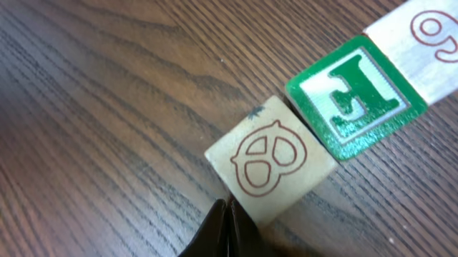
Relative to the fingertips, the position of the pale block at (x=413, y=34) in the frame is higher.
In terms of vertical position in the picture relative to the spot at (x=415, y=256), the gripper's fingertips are further up.
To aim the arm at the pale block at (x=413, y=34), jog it 5.6 cm to the right and 6.8 cm up.
